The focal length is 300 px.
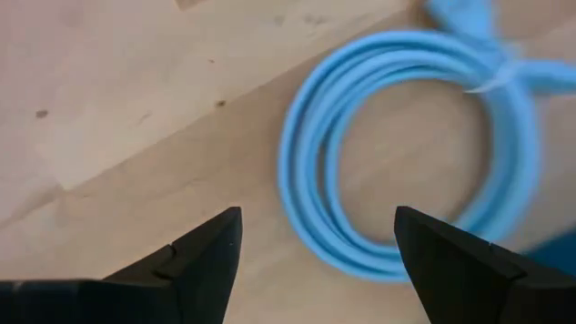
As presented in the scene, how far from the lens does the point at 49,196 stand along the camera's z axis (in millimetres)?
163

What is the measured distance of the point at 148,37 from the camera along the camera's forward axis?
148mm

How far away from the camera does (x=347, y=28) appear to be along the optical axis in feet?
0.509

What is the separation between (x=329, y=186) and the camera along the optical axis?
0.173 meters

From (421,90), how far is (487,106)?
43 millimetres

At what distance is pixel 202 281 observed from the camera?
0.071 meters

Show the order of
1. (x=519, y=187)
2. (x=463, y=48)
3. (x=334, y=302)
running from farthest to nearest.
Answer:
(x=334, y=302)
(x=519, y=187)
(x=463, y=48)

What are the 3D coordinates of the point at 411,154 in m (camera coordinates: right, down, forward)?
(0.074, -0.005, 0.176)

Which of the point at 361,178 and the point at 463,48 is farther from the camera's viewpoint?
the point at 361,178

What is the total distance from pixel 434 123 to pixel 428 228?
10.8 cm

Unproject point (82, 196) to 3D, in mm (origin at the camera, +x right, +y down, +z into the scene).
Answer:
(-116, 19, 164)

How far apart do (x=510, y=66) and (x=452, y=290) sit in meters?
0.138

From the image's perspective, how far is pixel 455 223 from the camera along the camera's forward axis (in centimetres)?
18.5

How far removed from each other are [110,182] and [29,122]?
4.9 centimetres

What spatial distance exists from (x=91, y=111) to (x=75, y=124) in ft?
0.037

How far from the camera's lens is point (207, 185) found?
0.169 metres

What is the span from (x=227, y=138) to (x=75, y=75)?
3.22 inches

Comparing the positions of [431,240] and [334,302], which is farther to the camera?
[334,302]

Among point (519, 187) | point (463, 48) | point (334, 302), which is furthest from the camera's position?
point (334, 302)

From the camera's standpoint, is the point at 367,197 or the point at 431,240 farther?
the point at 367,197

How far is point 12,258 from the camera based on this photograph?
0.170 m

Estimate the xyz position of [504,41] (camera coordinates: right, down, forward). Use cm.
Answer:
(12.2, -6.8, 16.3)

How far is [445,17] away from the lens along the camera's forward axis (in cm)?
15.1
